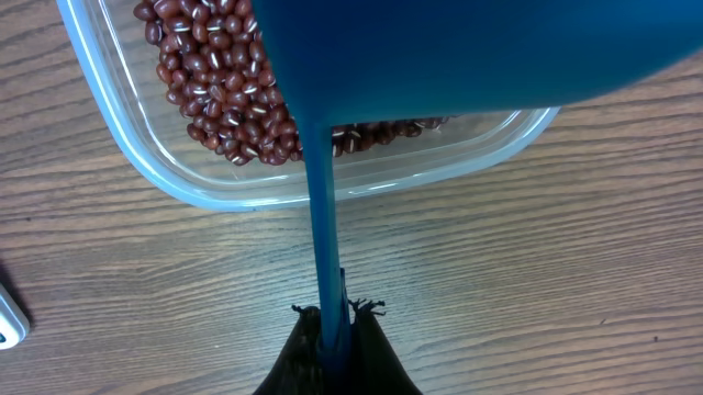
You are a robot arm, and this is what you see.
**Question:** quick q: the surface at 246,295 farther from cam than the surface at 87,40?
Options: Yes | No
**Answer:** Yes

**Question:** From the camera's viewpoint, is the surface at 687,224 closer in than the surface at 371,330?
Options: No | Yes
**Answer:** No

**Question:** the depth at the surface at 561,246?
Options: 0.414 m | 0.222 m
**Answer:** 0.222 m

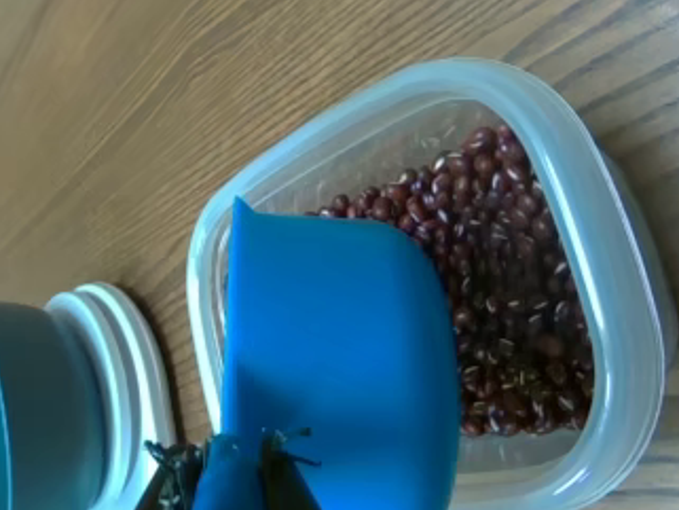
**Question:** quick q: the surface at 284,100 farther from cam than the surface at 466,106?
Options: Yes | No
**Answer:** Yes

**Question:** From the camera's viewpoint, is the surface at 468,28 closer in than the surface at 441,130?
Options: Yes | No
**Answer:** No

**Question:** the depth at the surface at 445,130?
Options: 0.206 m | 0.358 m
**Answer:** 0.206 m

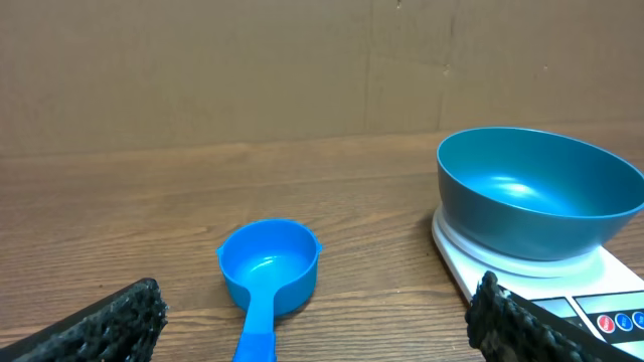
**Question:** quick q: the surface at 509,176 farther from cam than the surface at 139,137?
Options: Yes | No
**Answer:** No

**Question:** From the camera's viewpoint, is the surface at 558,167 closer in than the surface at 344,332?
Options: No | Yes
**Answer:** No

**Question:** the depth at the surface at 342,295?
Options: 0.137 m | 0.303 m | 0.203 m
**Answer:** 0.303 m

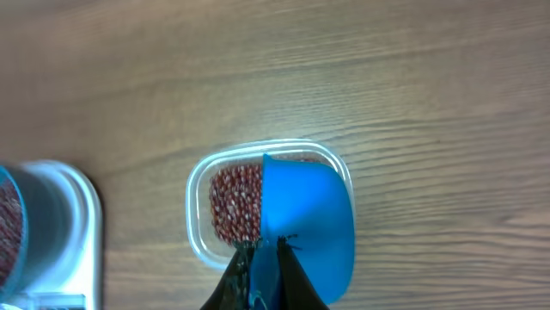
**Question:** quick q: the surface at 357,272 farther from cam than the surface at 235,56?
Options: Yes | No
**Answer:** No

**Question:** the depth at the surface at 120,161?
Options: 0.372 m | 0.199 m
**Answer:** 0.372 m

